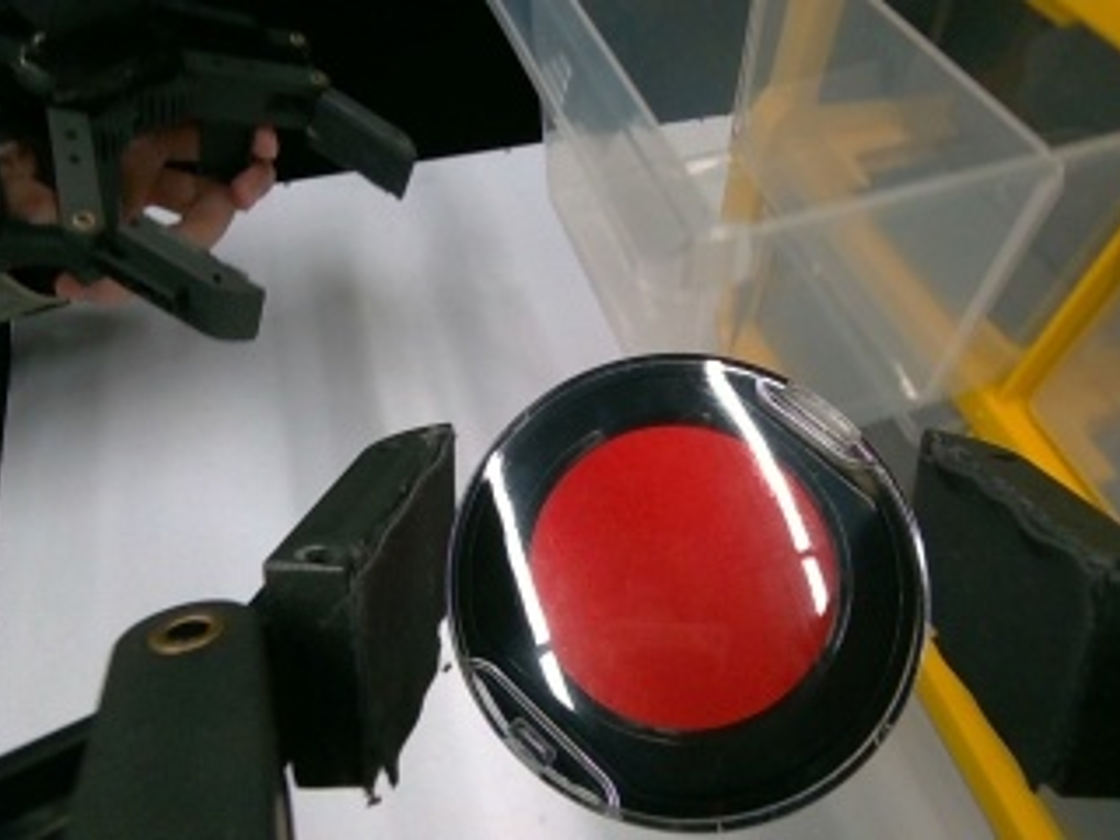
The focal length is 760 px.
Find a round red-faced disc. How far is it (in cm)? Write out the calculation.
Position in the image: (684, 554)
Opposite edges: (651, 430), (720, 723)
Span in the image = √((720 - 651)² + (723 - 430)²) = 301 px
Actual span ≈ 3.2 cm
Depth = focal length × actual span / span in the image = 760 × 3.2 / 301 = 8.1 cm
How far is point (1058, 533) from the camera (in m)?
0.071
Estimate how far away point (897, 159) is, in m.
0.177
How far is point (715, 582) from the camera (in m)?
0.081
